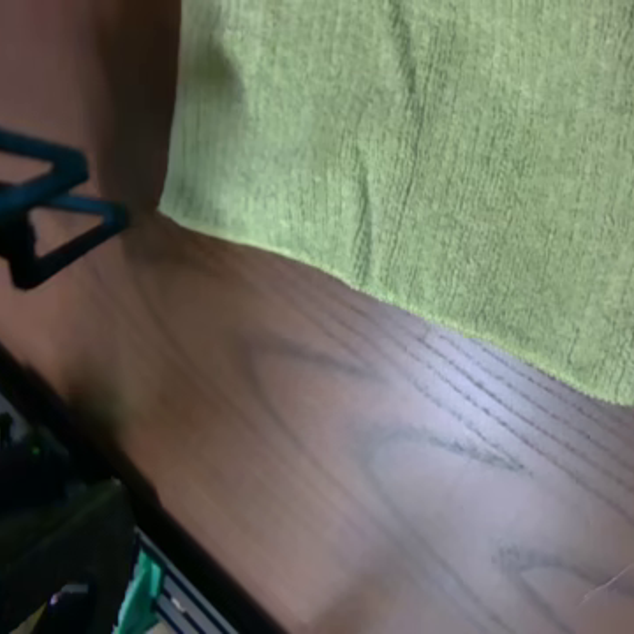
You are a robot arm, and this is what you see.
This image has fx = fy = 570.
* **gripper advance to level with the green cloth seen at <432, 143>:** 18.8 cm.
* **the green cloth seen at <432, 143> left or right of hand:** Right.
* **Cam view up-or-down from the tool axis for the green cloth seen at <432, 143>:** Up.
